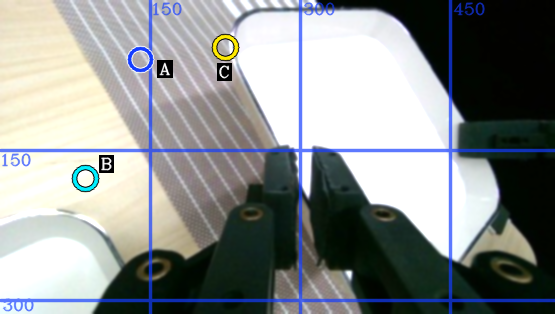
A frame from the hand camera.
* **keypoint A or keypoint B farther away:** Keypoint A.
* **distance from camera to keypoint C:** 270 mm.
